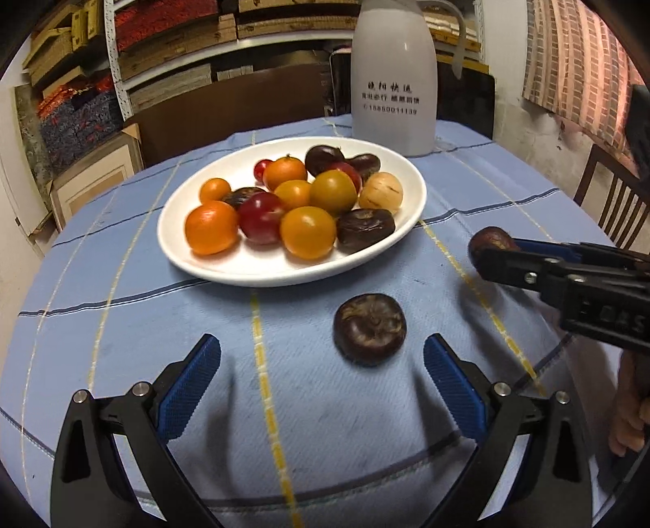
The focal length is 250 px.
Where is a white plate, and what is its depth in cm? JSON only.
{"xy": [247, 265], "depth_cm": 18.8}
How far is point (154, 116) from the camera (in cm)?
74.0
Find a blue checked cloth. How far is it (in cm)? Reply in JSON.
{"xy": [373, 448], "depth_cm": 10.1}
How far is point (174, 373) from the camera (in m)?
0.078
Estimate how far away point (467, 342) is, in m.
0.136
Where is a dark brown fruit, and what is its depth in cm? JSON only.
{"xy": [369, 323], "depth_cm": 13.0}
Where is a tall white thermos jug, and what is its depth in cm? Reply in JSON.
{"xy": [393, 74], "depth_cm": 25.0}
